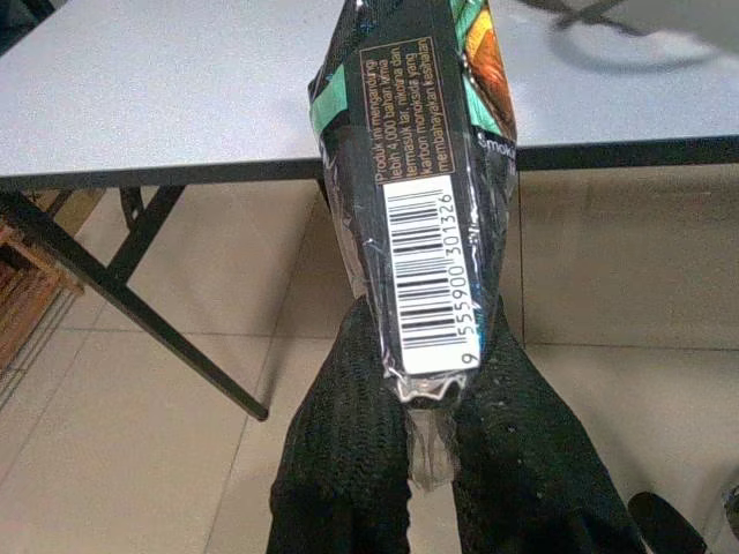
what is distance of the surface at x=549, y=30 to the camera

24.0 cm

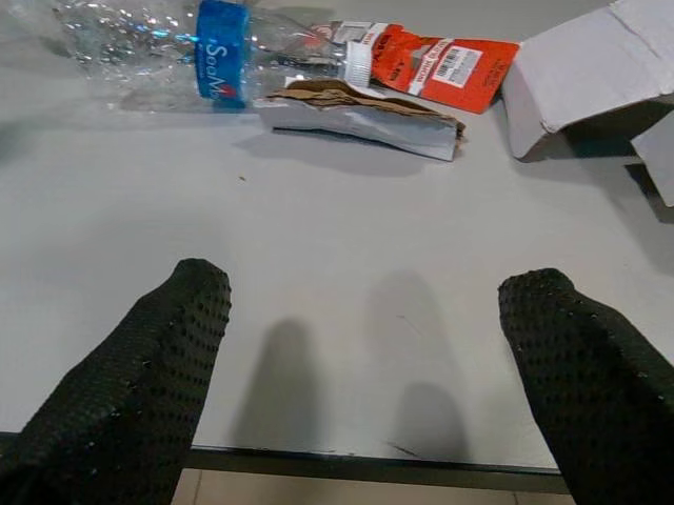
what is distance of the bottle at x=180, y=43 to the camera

21.5 cm

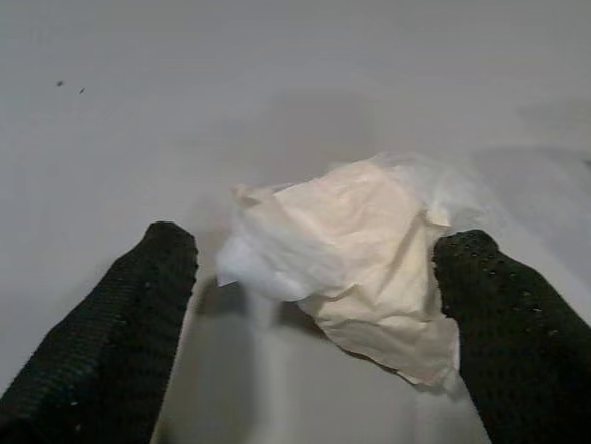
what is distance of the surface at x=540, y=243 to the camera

11.8 cm

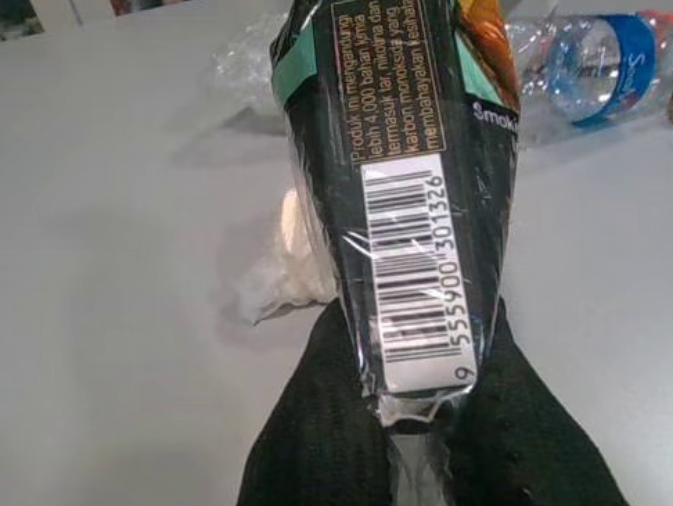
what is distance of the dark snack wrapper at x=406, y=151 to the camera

7.5 cm

